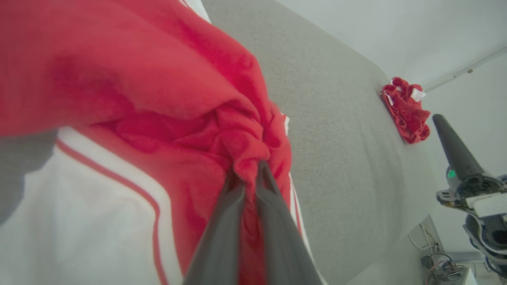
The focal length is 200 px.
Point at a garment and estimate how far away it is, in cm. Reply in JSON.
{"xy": [402, 95], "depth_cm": 43.1}
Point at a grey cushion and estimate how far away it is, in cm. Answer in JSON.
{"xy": [361, 174], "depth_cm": 27.9}
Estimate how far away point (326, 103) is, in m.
0.289
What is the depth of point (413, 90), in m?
0.416
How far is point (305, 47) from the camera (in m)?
0.337
